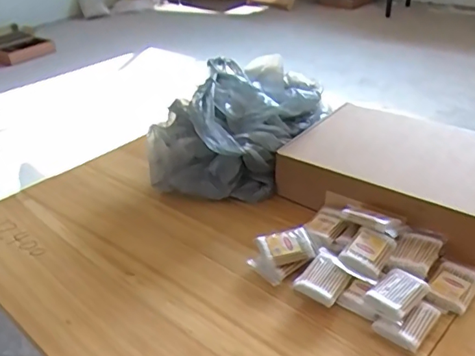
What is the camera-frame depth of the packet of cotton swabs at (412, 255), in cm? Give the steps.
Opposite edges: (396, 246), (438, 258)
True size across the view ≈ 6.4 cm
Size in the image = √((438 - 396)² + (258 - 246)²) = 44 px
Focal length ≈ 490 px
Depth = focal length × true size / size in the image = 490 × 6.4 / 44 = 71.3 cm
